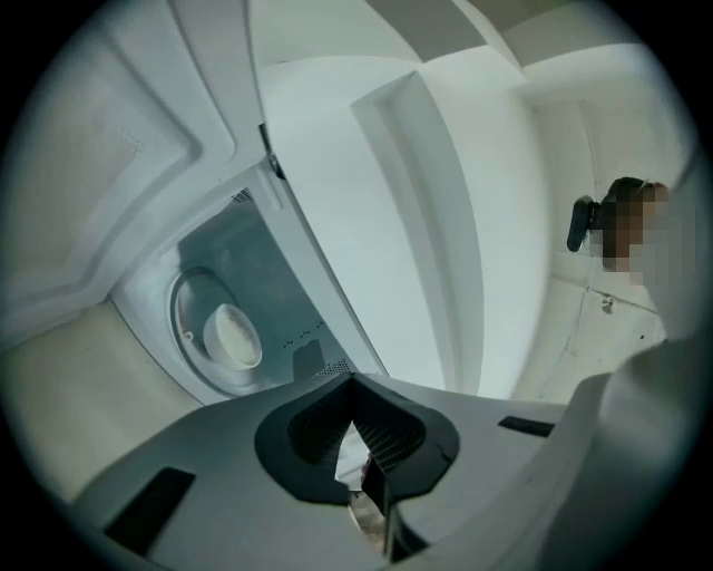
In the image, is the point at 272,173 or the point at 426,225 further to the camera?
the point at 426,225

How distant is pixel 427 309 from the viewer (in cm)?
65.4

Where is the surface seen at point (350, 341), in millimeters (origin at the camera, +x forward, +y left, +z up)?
(191, 6, -66)

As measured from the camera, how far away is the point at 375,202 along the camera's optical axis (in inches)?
18.04

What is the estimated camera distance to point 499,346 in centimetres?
77.1

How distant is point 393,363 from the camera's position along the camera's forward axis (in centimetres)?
66.5

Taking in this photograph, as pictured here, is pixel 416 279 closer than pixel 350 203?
No

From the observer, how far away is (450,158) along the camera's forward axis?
1.201 feet

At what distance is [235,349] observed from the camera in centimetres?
19.4

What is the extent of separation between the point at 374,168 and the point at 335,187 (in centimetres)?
13.6

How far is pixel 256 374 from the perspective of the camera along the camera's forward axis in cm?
26.6

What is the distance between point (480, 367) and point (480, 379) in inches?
5.67

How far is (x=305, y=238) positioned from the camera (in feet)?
0.469

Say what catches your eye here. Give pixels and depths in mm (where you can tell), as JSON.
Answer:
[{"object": "bowl", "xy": [232, 335], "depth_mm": 201}, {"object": "glass turntable", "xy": [186, 299]}]

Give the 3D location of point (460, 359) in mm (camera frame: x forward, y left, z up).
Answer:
(906, -659, -467)

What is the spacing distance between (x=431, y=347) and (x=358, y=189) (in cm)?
74.0

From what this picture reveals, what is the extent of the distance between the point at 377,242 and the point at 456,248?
303 mm
